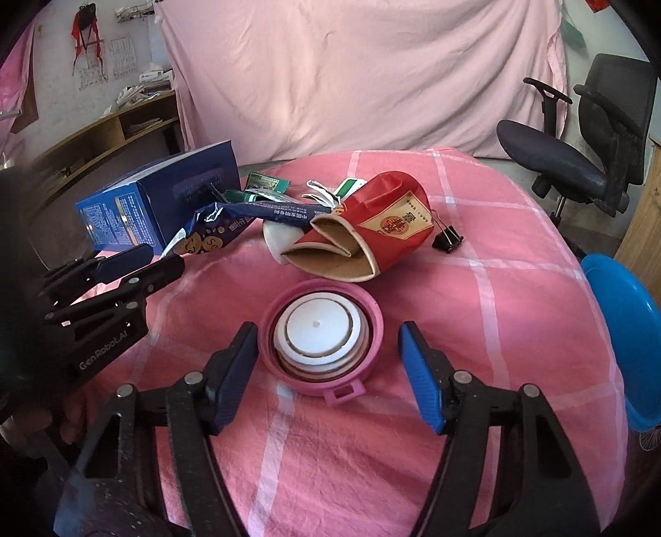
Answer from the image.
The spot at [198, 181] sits 8.8 inches from the camera.
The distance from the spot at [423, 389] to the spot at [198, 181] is 10.0 inches.
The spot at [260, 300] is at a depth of 5.7 inches.
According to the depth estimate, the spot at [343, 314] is 4.3 inches from the camera.
